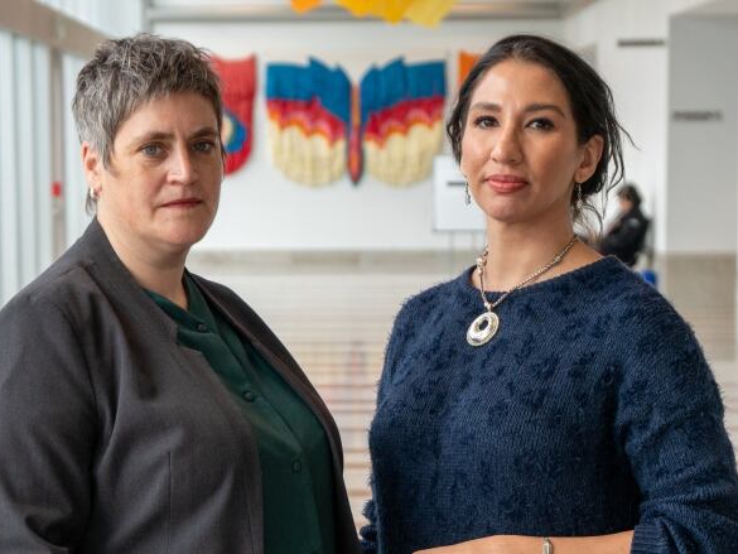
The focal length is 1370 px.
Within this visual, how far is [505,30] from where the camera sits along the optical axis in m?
24.2

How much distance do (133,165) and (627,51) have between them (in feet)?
67.9

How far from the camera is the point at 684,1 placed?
18.4 metres

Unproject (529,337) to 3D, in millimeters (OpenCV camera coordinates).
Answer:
(249, 94, 2137)

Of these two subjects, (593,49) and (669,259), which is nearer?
(669,259)

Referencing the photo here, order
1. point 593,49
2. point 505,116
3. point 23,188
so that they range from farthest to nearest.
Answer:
1. point 593,49
2. point 23,188
3. point 505,116

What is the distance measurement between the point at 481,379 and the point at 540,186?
319mm

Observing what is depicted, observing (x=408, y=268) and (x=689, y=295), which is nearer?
(x=689, y=295)

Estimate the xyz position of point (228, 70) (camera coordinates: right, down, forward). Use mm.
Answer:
(-2433, -3595, 23812)

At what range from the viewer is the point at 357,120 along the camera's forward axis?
24.1 metres

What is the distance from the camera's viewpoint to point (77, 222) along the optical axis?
18.0 metres

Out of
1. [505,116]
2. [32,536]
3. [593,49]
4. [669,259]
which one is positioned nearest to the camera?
[32,536]

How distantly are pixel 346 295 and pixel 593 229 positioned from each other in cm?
1547

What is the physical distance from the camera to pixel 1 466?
1816 millimetres

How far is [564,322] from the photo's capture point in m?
2.11

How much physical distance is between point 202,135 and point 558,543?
810mm

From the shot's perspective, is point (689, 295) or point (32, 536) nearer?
point (32, 536)

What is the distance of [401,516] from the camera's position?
2278mm

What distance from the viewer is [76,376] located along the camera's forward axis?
187cm

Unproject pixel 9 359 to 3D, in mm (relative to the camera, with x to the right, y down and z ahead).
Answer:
(-484, 110, 1842)

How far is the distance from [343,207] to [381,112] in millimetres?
1791

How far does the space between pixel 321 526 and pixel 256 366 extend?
0.94 feet

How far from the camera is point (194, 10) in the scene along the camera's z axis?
23777 millimetres
